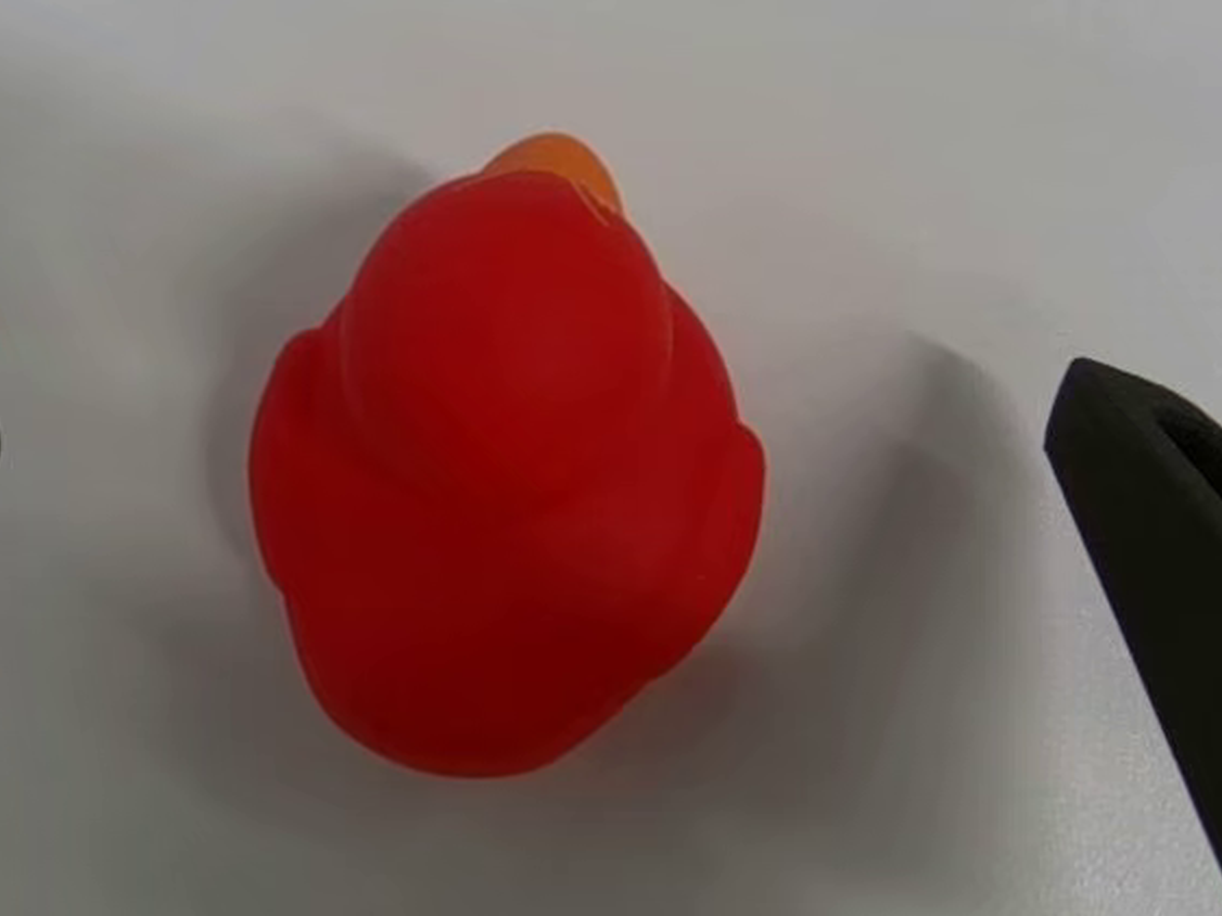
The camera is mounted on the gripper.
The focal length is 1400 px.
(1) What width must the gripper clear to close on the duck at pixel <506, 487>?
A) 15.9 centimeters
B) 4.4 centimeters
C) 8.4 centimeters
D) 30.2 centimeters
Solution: B)
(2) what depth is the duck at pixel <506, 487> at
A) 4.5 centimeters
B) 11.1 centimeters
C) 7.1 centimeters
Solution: B)
